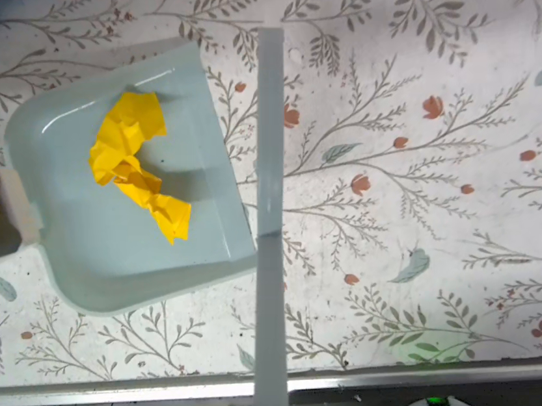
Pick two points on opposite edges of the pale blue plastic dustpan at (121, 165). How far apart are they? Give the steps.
True span ≈ 13.1 cm
Endpoints: (94, 78), (162, 298)
Span in pixels = √((162 − 94)² + (298 − 78)²) = 230 px
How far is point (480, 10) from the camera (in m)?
0.233
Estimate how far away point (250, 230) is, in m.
0.272
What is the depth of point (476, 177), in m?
0.253
